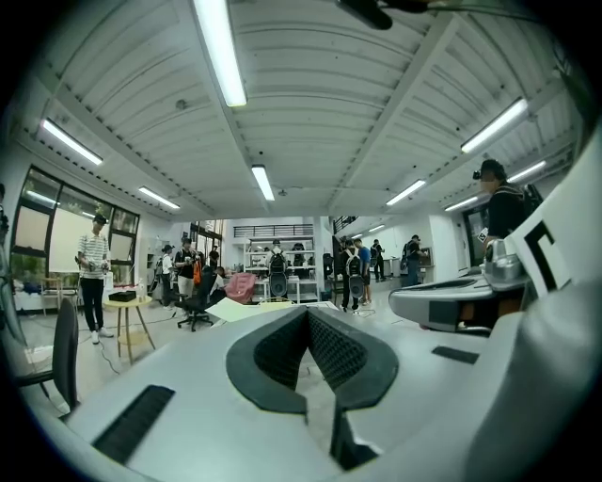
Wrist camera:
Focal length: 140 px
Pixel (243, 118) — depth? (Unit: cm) 132.9 cm
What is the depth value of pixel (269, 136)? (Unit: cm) 167.3 cm
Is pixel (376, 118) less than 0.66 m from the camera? No
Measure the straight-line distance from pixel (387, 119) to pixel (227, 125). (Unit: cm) 183.2 cm
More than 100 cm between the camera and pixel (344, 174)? Yes
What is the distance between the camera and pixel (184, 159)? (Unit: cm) 177.1 cm
